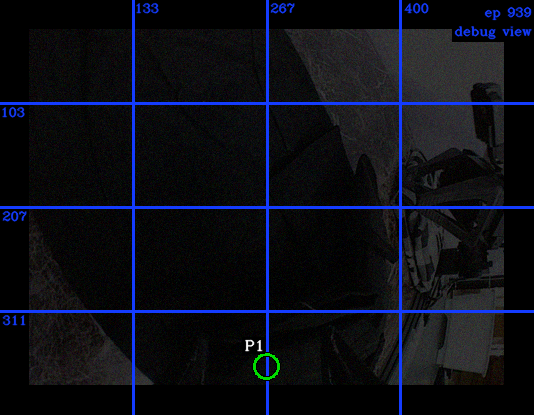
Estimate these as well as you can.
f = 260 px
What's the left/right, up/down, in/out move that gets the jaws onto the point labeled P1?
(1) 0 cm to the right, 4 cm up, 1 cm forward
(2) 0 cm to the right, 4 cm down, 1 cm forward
2
